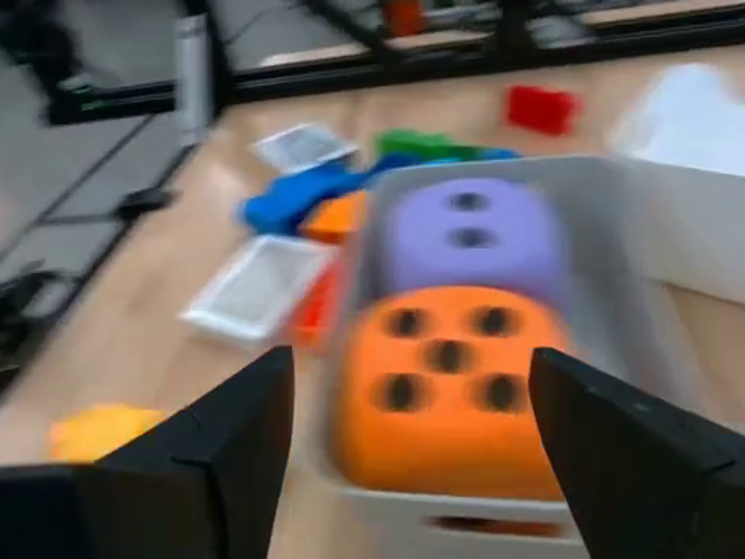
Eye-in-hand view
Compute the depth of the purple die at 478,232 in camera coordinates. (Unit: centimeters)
Judging by eye, the purple die at 478,232 is 22.6 centimeters from the camera.
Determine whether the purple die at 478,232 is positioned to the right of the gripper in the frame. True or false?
True
